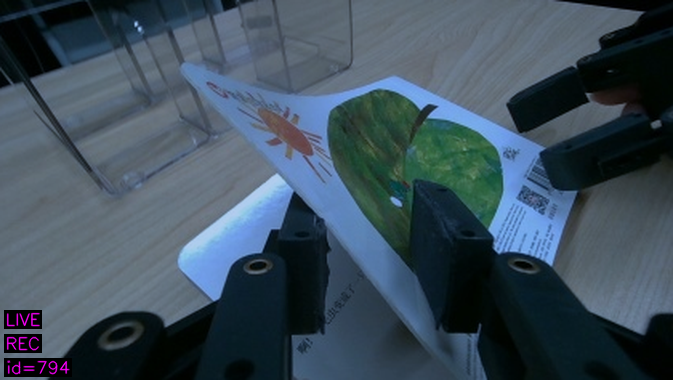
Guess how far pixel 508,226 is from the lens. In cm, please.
16.0
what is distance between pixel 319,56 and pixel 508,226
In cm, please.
22.6
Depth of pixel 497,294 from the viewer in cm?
6.6
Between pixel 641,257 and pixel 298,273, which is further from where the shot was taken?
pixel 641,257
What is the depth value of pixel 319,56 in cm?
31.3
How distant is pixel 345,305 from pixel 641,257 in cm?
14.8
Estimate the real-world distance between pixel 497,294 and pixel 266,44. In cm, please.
26.9
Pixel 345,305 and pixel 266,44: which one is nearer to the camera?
pixel 345,305
